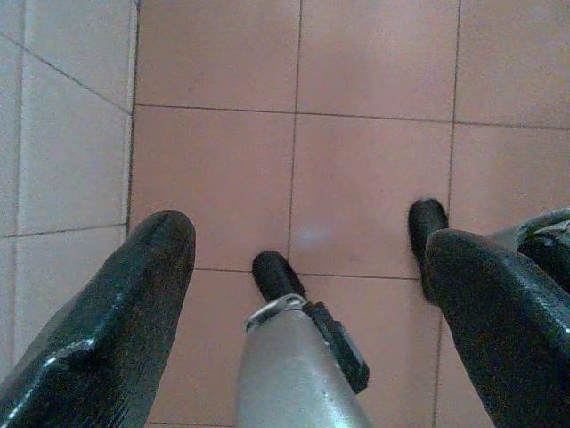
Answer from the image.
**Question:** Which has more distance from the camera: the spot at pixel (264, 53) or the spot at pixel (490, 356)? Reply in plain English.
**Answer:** The spot at pixel (264, 53) is further away.

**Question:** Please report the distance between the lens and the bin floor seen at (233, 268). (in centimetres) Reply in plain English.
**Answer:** I can't see the bin floor here.

